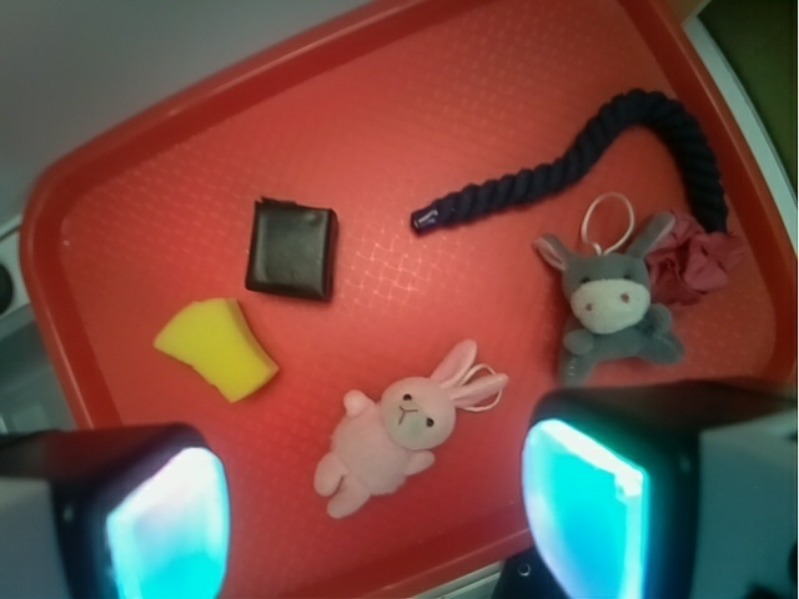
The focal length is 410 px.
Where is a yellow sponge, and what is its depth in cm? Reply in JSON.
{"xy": [209, 336], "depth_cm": 20.5}
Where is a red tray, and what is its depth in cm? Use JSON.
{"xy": [406, 100], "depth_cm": 22.9}
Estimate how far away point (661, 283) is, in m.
0.191
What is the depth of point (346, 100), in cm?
23.1
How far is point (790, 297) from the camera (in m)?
0.211
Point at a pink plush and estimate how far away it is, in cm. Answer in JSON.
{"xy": [383, 439], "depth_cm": 19.6}
